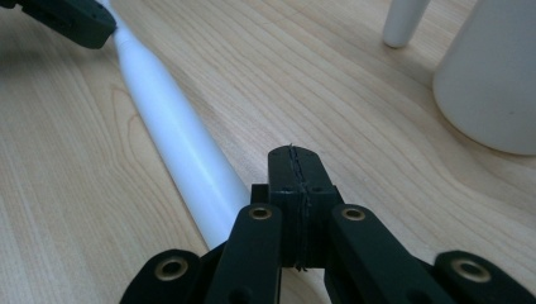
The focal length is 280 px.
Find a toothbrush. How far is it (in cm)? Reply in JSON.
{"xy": [211, 186], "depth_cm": 9.4}
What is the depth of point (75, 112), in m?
0.162
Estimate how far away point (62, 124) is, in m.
0.158
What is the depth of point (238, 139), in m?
0.145
